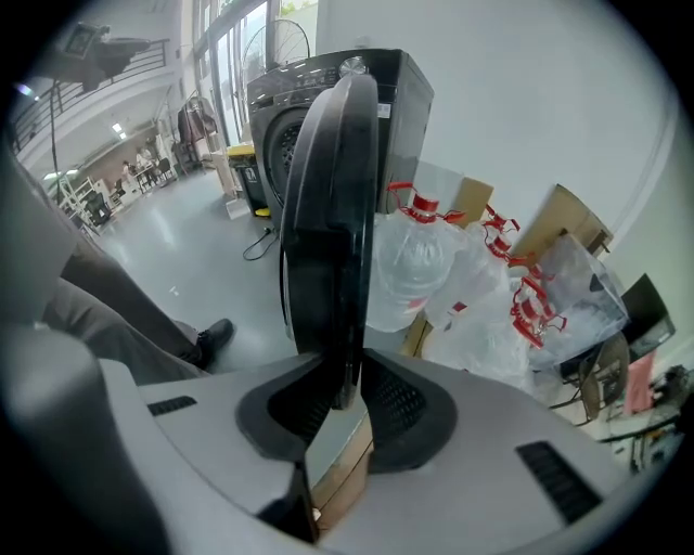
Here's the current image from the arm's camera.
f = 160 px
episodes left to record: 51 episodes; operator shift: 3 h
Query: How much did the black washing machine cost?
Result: Can't tell from the photo.
Query: What distance separates the door at pixel [332, 216] from the camera? Give it in millimeters. Roughly is fine. Write numbers in words.
Result: eighty-three millimetres
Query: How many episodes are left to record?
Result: 51 episodes
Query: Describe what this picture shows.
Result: A wide, round-edged view from a gripper shows its dark and grey parts in front, with a black front-loading washing machine, clear plastic jugs with red caps, cardboard and a person's legs in a bright room.
Query: Tell me the distance between pixel [439, 257] and pixel [479, 180]. Give it in millimeters. Roughly is fine. Write numbers in words.
Result: eight hundred seventy-six millimetres
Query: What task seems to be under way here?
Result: The gripper seems to be held near the washing machine, but the exact task isn't clear.
Query: Can you estimate how far the door at pixel [332, 216] is from pixel [221, 226]? Give it in millimeters. Roughly is fine. Write numbers in words.
Result: one thousand five hundred ten millimetres
